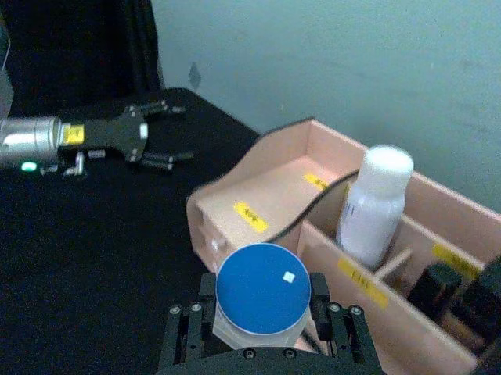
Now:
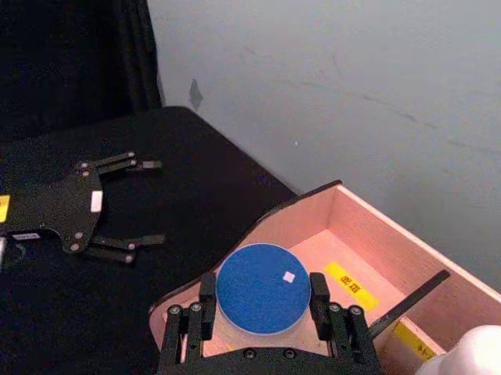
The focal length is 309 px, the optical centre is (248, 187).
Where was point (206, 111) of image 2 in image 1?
[204, 89]
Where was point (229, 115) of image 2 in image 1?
[226, 92]
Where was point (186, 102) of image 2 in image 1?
[186, 83]
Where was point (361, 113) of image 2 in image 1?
[328, 75]
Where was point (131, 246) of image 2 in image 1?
[170, 159]
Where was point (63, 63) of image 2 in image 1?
[78, 55]
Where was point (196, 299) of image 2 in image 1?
[218, 195]
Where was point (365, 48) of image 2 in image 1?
[327, 26]
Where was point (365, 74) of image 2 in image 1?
[329, 45]
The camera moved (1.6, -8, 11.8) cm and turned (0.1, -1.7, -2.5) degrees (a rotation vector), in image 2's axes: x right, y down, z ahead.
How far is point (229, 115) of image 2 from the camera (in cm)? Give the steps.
Match in image 1: (226, 92)
Lens distortion: small
With the camera's turn undone = (226, 92) rotated by (-0.1, 1.7, 2.5) degrees = (239, 92)
Disparity in y = 92 − 115 = -23 px
Pixels from centre = 92 − 187 = -95 px
Depth = (focal length × move down − pixels from centre × move ahead) / disparity = (309 × (-8) − (-95) × 11.8) / (-23) = (-2472 − (-1121)) / (-23) = -1351 / (-23) = 58.7 cm
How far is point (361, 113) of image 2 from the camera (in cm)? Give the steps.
Match in image 1: (328, 75)
Lens distortion: small
With the camera's turn undone = (328, 75) rotated by (-0.1, 1.7, 2.5) degrees = (343, 78)
Disparity in y = 78 − 113 = -35 px
Pixels from centre = 78 − 187 = -109 px
Depth = (focal length × move down − pixels from centre × move ahead) / disparity = (309 × (-8) − (-109) × 11.8) / (-35) = (-2472 − (-1286.2)) / (-35) = -1185.8 / (-35) = 33.9 cm
